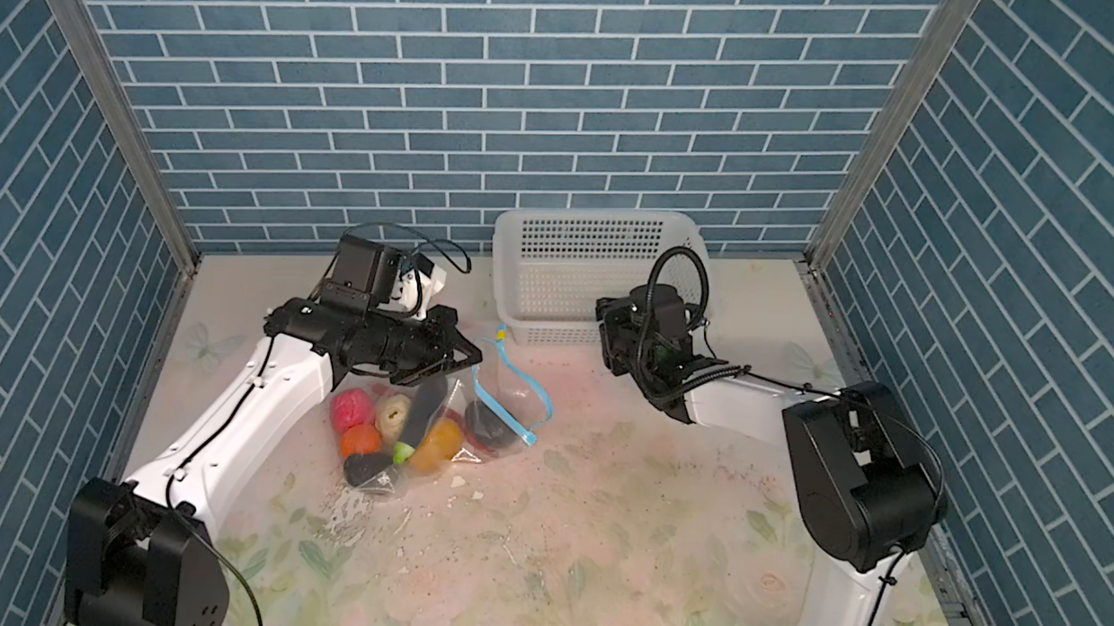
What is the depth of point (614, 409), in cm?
103.0
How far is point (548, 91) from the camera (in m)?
1.016
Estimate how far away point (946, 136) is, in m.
0.946
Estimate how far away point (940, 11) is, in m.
0.913
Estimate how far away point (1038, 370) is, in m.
0.782
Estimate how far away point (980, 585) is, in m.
0.887
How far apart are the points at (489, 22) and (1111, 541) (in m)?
0.943
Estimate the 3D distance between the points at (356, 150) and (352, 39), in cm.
18.9
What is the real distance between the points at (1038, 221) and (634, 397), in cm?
54.8
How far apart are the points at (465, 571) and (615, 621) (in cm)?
19.9
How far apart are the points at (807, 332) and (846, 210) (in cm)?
23.5
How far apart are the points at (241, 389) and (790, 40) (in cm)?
89.4
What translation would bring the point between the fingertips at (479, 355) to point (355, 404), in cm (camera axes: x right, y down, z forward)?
-17.9, 7.9, 15.0
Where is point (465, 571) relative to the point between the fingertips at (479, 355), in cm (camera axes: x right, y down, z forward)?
-1.9, 28.7, 6.3
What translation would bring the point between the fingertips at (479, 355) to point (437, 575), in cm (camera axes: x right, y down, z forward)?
-5.5, 29.0, 5.7
